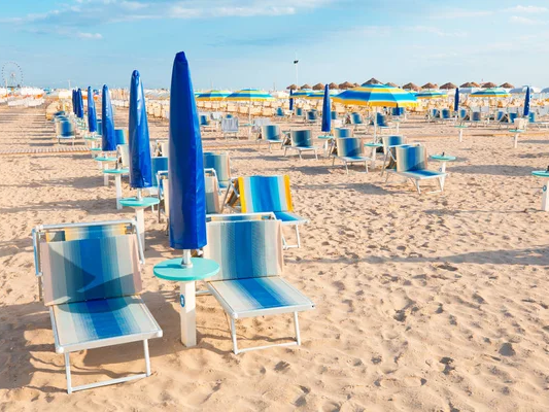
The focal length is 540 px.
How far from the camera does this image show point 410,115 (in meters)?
30.7

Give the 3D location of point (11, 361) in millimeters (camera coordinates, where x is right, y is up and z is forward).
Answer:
(-1697, -1001, 3469)

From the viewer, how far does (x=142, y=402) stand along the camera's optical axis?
9.92 feet

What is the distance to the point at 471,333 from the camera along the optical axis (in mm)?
3845

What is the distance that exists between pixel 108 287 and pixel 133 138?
6.96ft

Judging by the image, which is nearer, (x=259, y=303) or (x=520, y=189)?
(x=259, y=303)

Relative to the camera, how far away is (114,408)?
2957mm

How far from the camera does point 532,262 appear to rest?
5.36 meters

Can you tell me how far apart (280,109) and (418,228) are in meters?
20.8

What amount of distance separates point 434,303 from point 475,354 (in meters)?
0.85

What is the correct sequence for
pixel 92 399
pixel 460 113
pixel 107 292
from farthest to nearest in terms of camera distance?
pixel 460 113 → pixel 107 292 → pixel 92 399

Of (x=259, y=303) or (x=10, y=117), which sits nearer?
(x=259, y=303)

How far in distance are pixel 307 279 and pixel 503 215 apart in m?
3.68

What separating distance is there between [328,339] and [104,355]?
152 centimetres

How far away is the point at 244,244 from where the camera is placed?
4.10 metres

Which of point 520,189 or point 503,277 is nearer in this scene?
point 503,277

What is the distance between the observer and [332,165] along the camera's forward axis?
470 inches

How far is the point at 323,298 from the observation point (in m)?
4.53

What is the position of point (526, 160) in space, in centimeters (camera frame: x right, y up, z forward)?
(587, 107, 1242)

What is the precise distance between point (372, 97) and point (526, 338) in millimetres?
7194

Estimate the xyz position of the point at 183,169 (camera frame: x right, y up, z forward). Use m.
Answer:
(-0.55, 0.22, 3.24)

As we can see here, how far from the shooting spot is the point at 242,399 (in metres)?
3.06

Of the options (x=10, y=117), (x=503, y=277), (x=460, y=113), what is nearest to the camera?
(x=503, y=277)
